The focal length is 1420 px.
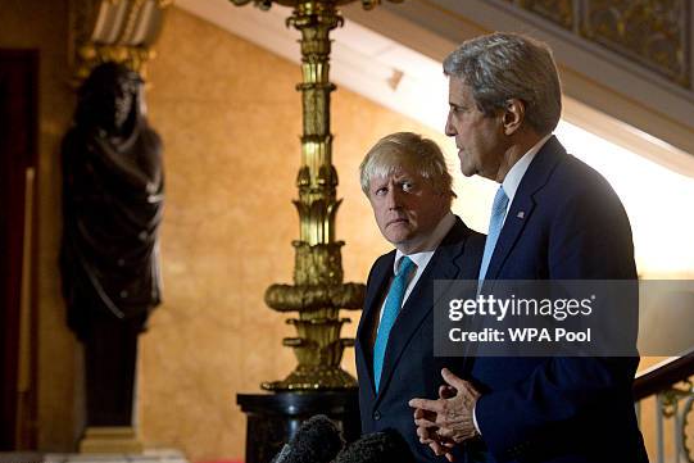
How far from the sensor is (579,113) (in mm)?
7744

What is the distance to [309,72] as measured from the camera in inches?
197

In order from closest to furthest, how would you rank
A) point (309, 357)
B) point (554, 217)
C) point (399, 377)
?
point (554, 217)
point (399, 377)
point (309, 357)

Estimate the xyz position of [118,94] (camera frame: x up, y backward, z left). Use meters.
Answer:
(0.79, -8.21, 1.31)

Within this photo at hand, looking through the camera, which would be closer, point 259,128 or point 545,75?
point 545,75

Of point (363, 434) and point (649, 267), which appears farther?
point (649, 267)

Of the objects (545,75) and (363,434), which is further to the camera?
(363,434)

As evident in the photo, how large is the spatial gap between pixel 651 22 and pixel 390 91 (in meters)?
1.82

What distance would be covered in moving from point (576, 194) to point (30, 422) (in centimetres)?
667

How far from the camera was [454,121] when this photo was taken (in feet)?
8.53

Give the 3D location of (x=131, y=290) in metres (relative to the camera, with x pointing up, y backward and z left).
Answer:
(-0.34, -8.24, 1.24)

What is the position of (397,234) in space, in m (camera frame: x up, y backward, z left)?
(-0.01, -3.13, -0.11)

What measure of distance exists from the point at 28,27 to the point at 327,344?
4494 mm

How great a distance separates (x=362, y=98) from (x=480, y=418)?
6.94 metres

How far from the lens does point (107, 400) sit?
8.27 meters

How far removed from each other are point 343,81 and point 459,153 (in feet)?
21.9

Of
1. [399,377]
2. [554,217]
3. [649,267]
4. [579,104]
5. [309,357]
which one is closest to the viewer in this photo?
[554,217]

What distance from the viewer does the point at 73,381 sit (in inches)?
335

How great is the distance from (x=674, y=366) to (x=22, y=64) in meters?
4.78

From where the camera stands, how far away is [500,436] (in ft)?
7.94

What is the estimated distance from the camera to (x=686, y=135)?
7.78m

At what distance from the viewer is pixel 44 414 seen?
8521 millimetres

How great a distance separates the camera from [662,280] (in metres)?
8.68
